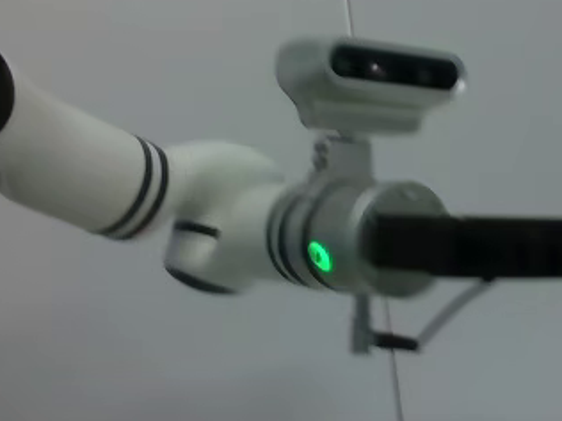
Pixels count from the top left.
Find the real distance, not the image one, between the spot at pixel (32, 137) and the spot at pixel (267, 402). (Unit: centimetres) Roughly 42.0cm.
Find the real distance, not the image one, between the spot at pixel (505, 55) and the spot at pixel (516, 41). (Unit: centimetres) Roughly 1.4cm.
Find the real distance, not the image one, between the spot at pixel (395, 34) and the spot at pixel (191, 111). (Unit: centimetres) Roughly 17.1cm.
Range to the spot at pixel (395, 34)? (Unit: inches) 33.2in.
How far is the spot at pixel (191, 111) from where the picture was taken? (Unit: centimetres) 84.6cm, roughly.
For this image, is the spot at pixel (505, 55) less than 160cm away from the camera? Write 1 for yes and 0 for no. 1
